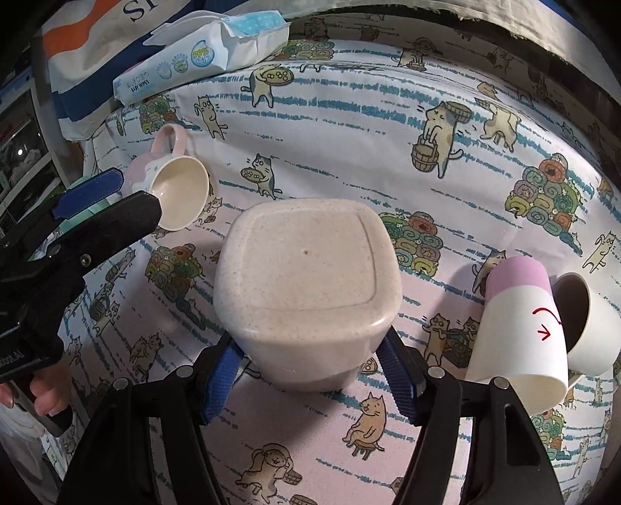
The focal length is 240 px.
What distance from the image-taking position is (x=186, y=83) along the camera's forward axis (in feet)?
0.529

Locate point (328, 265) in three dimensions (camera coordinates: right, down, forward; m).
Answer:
(0.006, 0.001, 0.081)

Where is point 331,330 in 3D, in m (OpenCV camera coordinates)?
(0.006, 0.020, 0.067)

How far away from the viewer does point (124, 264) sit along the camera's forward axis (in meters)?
0.215

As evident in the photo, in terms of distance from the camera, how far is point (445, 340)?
159 mm

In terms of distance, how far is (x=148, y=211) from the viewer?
3.10 inches

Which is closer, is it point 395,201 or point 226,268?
point 226,268

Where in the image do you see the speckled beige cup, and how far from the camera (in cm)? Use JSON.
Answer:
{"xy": [307, 280], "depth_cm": 7.7}

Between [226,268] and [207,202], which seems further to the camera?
[207,202]

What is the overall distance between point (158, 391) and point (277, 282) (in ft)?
0.197

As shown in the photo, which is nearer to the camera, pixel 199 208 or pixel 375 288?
pixel 375 288

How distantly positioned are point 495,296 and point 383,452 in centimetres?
13.3

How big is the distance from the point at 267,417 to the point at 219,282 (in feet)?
0.356

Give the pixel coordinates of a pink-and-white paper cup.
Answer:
(520, 330)

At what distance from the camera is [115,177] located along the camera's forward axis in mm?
120

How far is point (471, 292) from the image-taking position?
0.602 ft

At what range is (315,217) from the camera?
95mm

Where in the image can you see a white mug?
(590, 326)

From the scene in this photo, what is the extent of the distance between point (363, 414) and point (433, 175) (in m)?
0.170

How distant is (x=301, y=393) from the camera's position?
0.462ft
